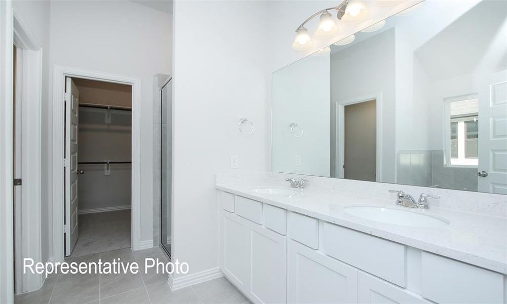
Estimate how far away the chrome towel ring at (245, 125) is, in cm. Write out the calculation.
Edge pixels: (238, 126), (253, 126)
Physical size ≈ 15.3 cm
Apparent size = 253 - 238 = 15 px
Focal length ≈ 230 px
Distance from the camera = focal length × physical size / apparent size = 230 × 15.3 / 15 = 234.6 cm
